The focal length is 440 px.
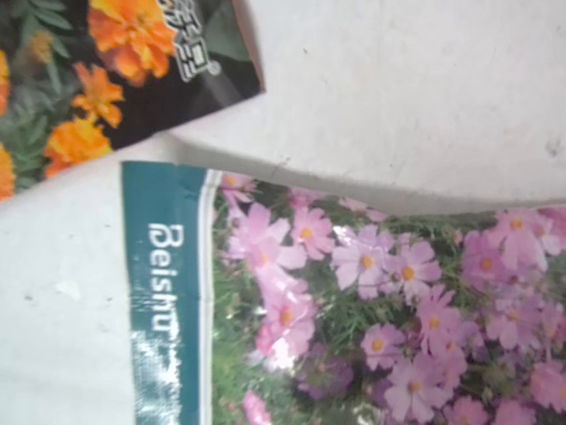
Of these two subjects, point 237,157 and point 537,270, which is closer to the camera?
point 537,270

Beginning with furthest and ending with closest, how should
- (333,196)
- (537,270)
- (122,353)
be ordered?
(122,353) > (333,196) > (537,270)

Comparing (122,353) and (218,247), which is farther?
(122,353)

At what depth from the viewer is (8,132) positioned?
15.4 cm

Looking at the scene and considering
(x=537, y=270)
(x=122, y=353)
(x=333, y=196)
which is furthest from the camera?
(x=122, y=353)

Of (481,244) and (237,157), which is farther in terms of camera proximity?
(237,157)

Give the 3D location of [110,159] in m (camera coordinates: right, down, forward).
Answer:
(-0.045, -0.013, 0.145)

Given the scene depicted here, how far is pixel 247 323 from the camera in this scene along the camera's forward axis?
0.392ft

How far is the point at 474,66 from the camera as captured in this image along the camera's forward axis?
10.4cm

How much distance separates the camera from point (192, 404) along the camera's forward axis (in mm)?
127

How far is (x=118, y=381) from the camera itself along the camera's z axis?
145 millimetres

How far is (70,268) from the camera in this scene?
150mm

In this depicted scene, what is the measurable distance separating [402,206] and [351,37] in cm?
4.1

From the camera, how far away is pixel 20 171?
153 mm

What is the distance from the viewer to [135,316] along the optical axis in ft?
0.442

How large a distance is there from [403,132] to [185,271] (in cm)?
6.5

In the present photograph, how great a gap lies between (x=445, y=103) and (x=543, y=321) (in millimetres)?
55

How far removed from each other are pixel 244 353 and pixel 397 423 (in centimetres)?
4.3

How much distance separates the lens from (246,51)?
127 mm

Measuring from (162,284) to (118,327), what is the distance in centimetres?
2.6

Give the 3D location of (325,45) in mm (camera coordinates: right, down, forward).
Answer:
(12, -39, 119)

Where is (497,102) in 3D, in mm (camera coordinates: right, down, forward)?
(51, -25, 102)

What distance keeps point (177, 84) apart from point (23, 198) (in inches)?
2.31
